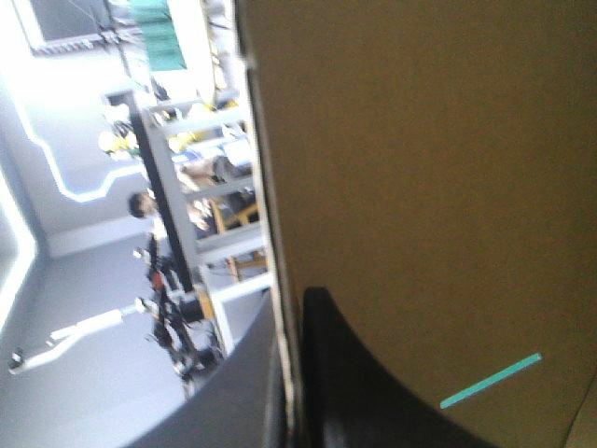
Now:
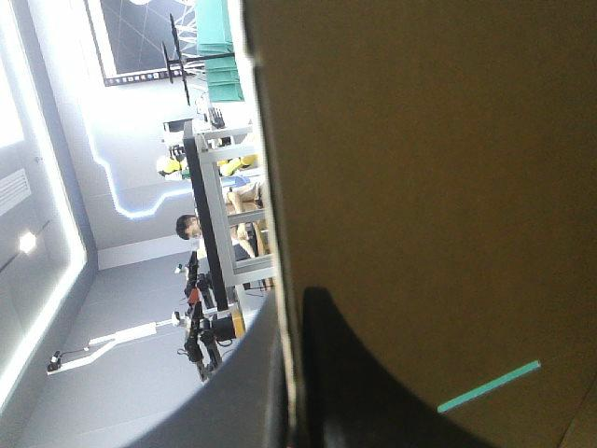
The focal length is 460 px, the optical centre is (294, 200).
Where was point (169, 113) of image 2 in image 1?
[106, 85]
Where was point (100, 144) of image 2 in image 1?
[34, 121]
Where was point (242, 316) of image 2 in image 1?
[209, 298]
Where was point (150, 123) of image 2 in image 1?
[88, 97]
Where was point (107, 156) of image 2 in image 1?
[44, 134]
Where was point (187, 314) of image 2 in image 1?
[153, 299]
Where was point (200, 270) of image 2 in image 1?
[159, 252]
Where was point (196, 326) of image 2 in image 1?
[163, 311]
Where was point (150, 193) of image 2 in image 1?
[96, 173]
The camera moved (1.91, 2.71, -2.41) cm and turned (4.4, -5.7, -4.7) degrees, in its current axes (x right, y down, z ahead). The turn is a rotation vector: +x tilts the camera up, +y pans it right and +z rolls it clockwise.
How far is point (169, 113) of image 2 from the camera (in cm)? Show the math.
Match in image 1: (106, 85)
Lens distortion: small
Corrected for the turn = (106, 85) rotated by (-4.4, 5.7, 4.7) degrees = (168, 113)
Disparity in x = 168 - 169 = -1 px, too small to triangulate
Depth by eye ≈ 515.1 cm
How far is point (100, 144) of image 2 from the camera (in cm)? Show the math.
Match in image 1: (34, 121)
Lens distortion: small
Corrected for the turn = (34, 121) rotated by (-4.4, 5.7, 4.7) degrees = (99, 142)
Disparity in y = 142 - 144 = -2 px, too small to triangulate
Depth by eye ≈ 509.0 cm
